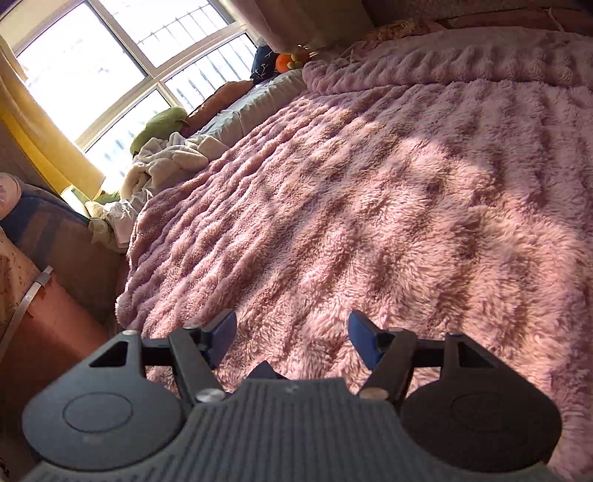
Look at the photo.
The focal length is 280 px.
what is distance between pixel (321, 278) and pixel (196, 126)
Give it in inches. 57.0
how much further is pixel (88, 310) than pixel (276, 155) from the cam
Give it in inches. 9.6
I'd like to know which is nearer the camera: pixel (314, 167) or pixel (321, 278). pixel (321, 278)
